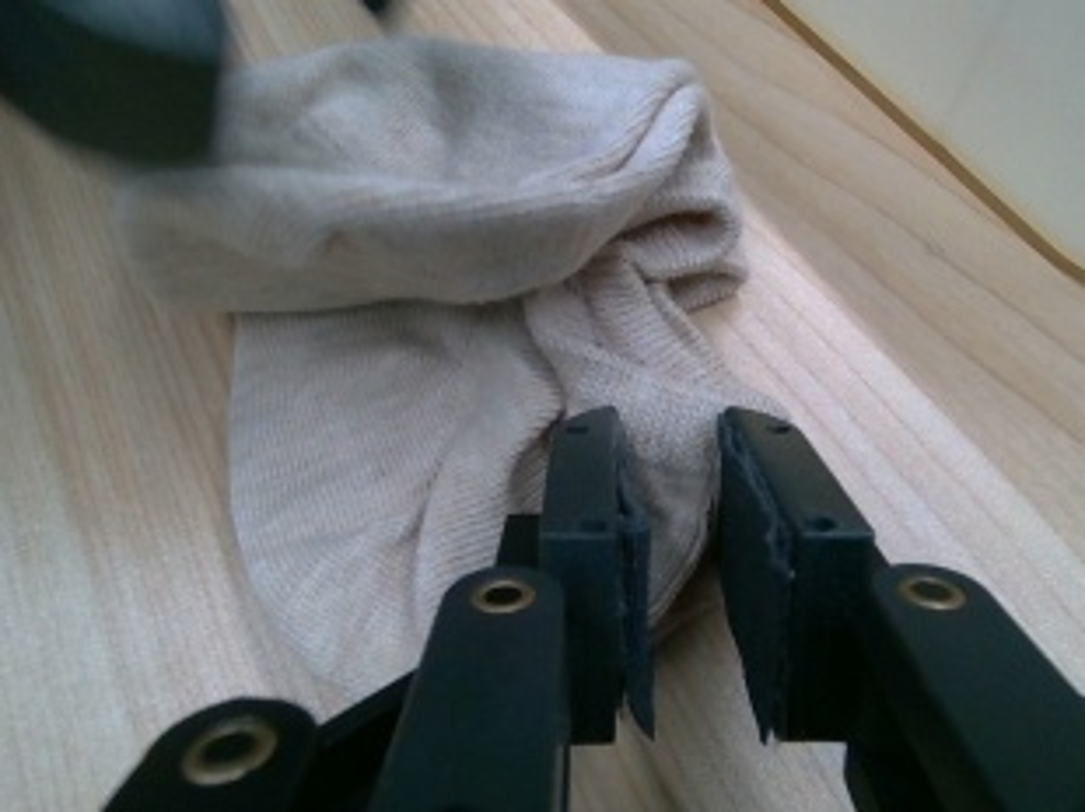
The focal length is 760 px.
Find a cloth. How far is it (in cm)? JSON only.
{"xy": [453, 218], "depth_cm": 9.6}
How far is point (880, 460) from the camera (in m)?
0.123
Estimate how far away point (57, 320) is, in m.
0.129
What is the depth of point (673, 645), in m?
0.108
